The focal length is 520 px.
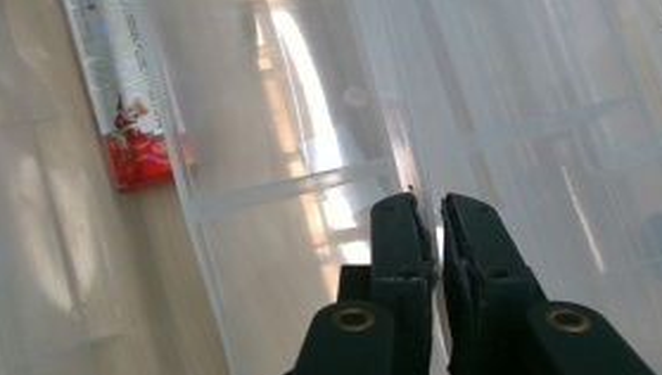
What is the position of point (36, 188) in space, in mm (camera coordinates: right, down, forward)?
(-148, 1, 276)

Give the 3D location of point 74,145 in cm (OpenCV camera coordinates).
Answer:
(-13.4, -2.2, 28.7)

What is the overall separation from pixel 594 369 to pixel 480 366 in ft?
0.07

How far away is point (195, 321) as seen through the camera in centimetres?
27.8

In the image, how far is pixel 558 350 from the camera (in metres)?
0.06

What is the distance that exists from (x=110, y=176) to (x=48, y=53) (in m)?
0.07

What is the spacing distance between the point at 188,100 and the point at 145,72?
0.03 m

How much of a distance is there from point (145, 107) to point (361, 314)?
22.8cm

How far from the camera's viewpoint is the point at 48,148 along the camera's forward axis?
284 mm

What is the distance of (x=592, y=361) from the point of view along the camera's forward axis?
5.9 cm

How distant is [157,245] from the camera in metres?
0.28

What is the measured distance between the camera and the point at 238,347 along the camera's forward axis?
0.856 ft

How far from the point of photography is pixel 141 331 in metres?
0.27

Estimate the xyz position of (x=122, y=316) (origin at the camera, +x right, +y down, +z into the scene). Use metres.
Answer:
(-0.106, 0.067, 0.273)

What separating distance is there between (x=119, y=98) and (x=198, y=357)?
0.14 metres

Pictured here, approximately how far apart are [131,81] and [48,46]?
0.06 meters

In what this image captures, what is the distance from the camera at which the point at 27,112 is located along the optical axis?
28.4 centimetres

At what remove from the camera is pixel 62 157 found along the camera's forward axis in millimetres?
284
